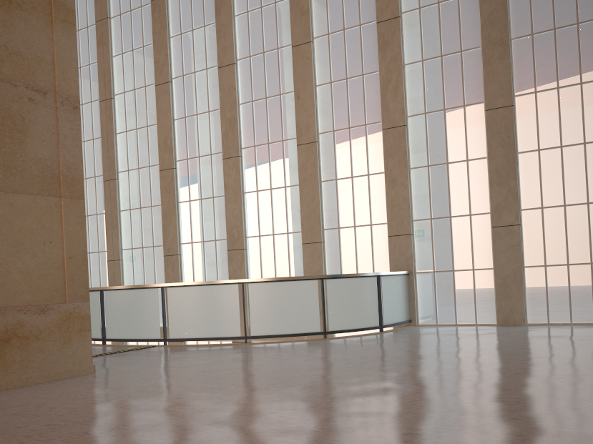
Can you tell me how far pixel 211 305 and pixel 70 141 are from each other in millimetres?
6358

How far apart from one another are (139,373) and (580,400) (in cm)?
795

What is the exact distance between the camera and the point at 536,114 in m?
18.8

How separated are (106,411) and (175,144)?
1847 cm

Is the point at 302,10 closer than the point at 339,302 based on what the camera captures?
No

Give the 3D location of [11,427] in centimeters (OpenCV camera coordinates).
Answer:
(-357, 257, 766)

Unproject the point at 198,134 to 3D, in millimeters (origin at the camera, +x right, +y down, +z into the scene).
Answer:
(-3870, -3422, 25258)

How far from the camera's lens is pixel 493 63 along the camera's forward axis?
1939cm

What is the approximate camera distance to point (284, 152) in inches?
912

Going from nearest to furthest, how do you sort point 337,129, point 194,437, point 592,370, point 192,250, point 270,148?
1. point 194,437
2. point 592,370
3. point 337,129
4. point 270,148
5. point 192,250

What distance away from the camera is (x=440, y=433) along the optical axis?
6.42 m

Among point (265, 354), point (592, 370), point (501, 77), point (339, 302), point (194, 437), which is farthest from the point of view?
point (501, 77)

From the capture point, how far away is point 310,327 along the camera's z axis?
56.4ft

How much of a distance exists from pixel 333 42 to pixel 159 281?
458 inches

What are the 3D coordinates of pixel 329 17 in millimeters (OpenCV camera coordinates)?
(1124, -7014, 22515)

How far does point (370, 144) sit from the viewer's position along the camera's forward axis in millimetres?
21439

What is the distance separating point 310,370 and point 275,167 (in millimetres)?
12884

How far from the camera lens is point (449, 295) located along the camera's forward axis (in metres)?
19.8

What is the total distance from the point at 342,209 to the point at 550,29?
8195 millimetres

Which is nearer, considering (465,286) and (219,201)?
(465,286)

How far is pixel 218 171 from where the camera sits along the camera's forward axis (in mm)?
24692

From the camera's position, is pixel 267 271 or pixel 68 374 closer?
pixel 68 374

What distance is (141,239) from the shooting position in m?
26.6
